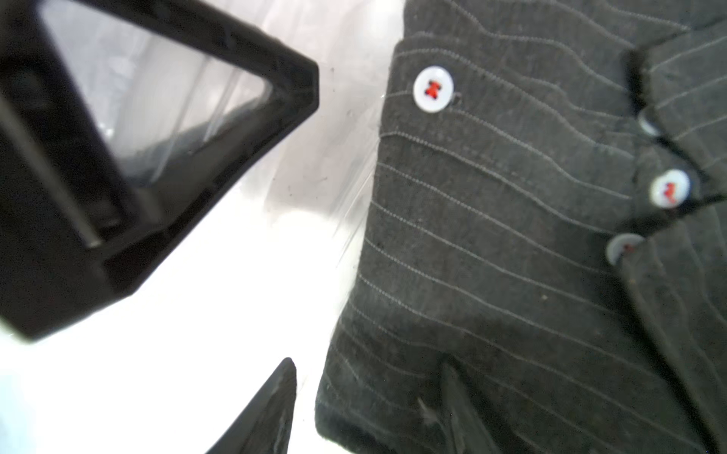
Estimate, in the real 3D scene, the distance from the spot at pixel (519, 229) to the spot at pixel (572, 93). About 49 mm
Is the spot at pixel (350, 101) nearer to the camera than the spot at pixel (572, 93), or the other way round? The spot at pixel (572, 93)
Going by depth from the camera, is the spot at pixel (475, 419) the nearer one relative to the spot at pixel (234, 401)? Yes
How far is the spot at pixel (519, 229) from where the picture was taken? About 90 mm
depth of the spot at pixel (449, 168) About 90 mm
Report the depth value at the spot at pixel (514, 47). About 88 mm
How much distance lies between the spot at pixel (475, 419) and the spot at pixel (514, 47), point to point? About 109 mm
